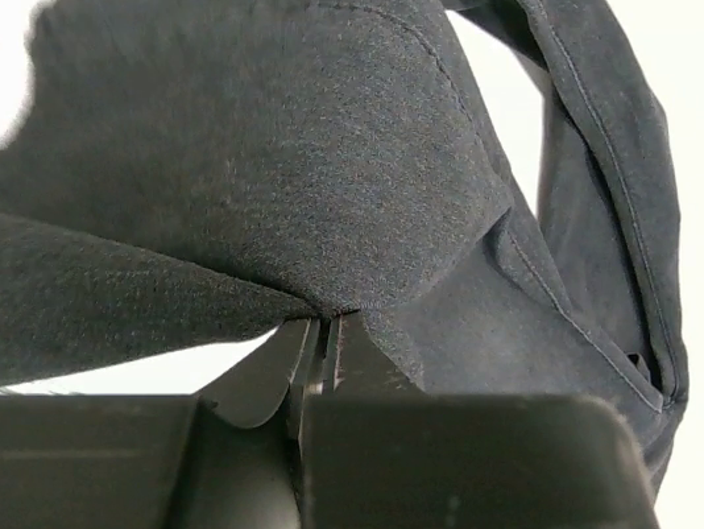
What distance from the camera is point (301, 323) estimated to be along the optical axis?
0.117 meters

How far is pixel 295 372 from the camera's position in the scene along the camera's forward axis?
0.090 m

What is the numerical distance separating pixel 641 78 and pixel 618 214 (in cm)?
10.5

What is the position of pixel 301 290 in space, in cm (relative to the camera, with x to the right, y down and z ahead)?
(-1.4, 0.7, 14.5)

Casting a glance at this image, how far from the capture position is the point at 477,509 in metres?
0.030

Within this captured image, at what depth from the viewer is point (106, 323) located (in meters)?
0.145

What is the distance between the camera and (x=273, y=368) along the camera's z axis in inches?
3.63

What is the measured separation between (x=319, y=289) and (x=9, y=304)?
0.089m

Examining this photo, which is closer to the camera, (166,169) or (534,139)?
(166,169)

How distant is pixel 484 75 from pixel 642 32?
0.120m

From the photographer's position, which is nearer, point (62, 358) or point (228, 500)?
point (228, 500)

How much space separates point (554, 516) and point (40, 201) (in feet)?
0.716

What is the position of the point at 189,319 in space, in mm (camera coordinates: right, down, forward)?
(-44, 15, 141)

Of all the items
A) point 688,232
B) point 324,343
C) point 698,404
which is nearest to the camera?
point 324,343

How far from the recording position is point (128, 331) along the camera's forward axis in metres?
0.144

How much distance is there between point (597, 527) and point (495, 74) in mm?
364

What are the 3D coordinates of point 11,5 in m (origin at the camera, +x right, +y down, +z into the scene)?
(-0.189, -0.144, 0.279)

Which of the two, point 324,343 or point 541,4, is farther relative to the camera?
point 541,4

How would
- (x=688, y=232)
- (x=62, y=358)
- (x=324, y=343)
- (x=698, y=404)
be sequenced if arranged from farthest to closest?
(x=698, y=404) > (x=688, y=232) > (x=62, y=358) > (x=324, y=343)

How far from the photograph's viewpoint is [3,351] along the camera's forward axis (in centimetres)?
14.5

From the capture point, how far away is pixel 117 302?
145mm

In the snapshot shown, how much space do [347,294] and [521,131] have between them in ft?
0.922

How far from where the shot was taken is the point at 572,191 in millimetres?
400
